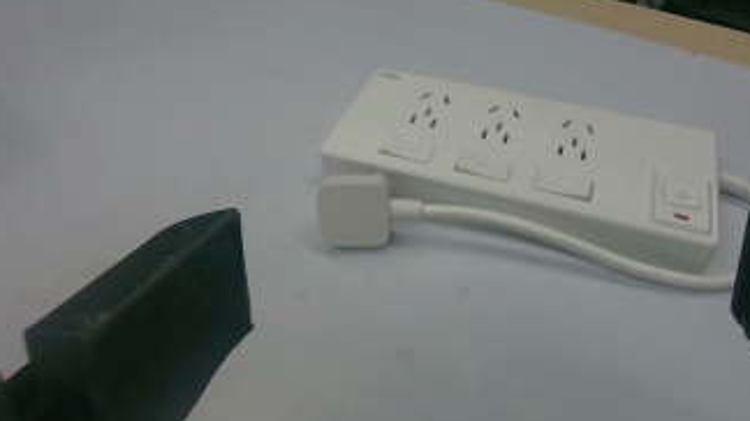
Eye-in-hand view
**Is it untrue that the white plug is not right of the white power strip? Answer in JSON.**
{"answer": "no"}

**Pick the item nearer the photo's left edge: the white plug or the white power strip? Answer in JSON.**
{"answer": "the white plug"}

